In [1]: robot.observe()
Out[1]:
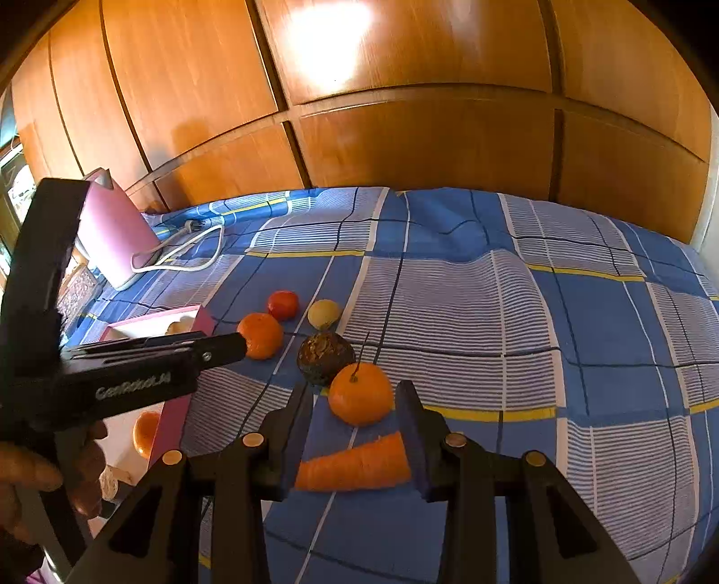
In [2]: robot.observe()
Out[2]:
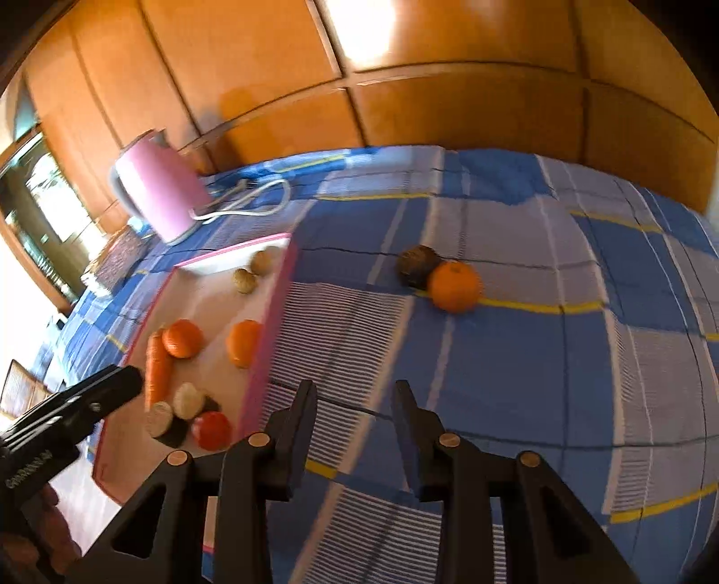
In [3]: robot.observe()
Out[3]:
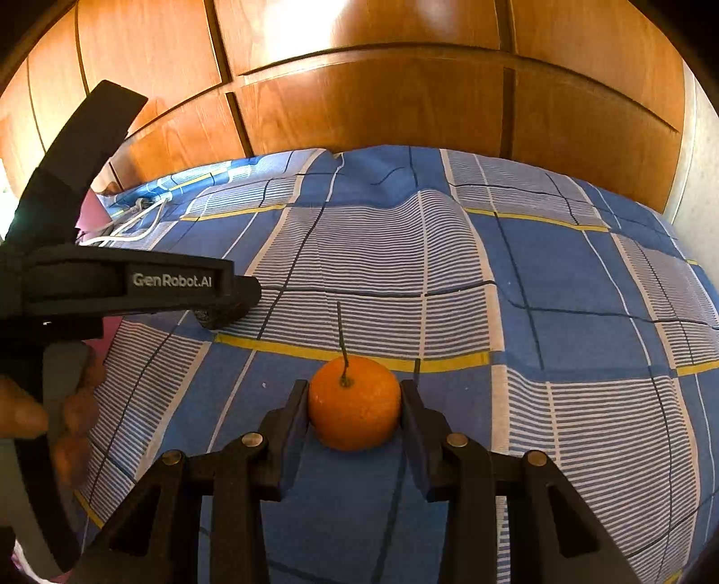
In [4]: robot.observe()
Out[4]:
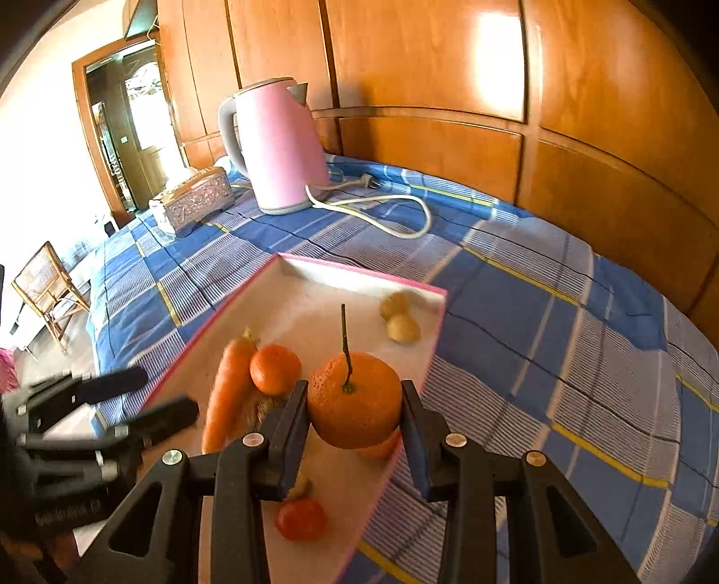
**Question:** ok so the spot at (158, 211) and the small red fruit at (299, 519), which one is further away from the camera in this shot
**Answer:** the spot at (158, 211)

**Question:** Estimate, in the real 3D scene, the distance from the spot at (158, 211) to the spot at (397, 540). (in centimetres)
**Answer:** Best guess: 64.2cm.

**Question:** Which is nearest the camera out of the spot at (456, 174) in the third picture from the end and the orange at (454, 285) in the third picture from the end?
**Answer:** The orange at (454, 285) in the third picture from the end is the nearer one.

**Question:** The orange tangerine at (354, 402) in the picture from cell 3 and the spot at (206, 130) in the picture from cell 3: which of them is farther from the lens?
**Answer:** That's the spot at (206, 130) in the picture from cell 3.

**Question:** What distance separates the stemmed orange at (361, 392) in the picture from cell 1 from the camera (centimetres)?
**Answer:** Roughly 15.7cm.

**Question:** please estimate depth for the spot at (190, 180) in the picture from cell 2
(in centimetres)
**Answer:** It's 42.8cm away.

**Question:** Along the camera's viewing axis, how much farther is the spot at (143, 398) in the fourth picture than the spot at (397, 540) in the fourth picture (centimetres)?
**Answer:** 8.6cm behind.

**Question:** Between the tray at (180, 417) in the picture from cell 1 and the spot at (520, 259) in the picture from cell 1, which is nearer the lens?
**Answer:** I'd say the tray at (180, 417) in the picture from cell 1.

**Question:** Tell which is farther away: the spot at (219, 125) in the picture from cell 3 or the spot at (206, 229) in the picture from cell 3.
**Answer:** That would be the spot at (219, 125) in the picture from cell 3.

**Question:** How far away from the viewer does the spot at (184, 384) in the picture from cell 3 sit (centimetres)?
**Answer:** It's about 14.3cm away.

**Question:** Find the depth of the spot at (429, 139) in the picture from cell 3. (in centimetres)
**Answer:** 31.3cm.

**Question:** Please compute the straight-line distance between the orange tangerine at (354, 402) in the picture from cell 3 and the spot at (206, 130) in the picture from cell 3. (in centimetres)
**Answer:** Straight line: 47.9cm.

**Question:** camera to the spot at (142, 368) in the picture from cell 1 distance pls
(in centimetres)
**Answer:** About 7.9cm.

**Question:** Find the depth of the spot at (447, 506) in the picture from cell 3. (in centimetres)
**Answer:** Its depth is about 8.6cm.

